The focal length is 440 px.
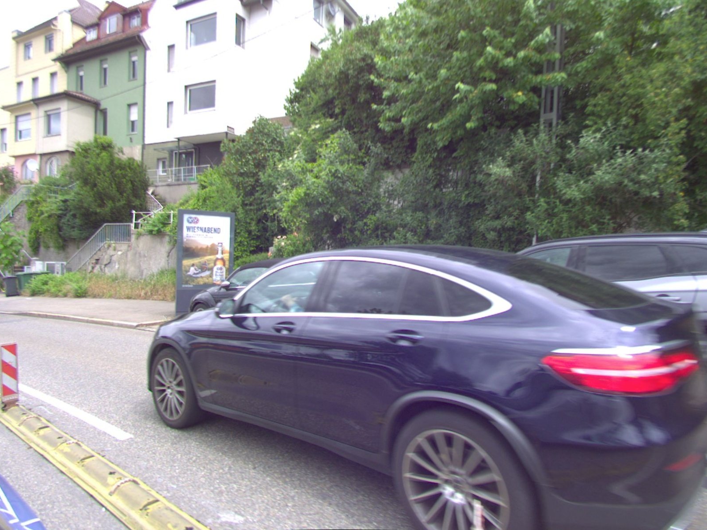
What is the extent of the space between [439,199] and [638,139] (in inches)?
159

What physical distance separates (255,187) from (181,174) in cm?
1125

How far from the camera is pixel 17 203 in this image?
28916mm

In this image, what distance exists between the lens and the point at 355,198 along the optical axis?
9596mm

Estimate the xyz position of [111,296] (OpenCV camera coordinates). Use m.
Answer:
(-9.37, 1.18, 16.89)

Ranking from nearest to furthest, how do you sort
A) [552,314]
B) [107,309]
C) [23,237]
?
[552,314] → [107,309] → [23,237]

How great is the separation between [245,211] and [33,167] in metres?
24.1

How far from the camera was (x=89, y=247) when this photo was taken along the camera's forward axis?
2325 centimetres

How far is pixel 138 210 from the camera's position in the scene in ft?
72.9

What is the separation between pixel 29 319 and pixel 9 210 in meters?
21.8

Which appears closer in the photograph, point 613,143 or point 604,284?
point 604,284

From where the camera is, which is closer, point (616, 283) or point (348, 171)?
point (616, 283)

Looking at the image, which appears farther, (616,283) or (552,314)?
(552,314)

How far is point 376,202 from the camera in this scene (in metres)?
10.0

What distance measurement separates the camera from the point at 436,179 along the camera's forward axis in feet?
35.6

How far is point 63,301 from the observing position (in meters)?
16.8

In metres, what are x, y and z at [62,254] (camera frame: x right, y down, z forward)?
(-16.19, -0.58, 24.22)

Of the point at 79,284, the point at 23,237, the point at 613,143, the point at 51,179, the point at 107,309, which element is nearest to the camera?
the point at 613,143

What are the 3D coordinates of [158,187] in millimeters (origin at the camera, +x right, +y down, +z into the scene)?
(-11248, -4393, 25202)

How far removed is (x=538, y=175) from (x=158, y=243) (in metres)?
15.3

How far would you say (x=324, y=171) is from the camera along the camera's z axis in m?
9.51

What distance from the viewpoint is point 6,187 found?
101 feet

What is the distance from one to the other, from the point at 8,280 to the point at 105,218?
192 inches
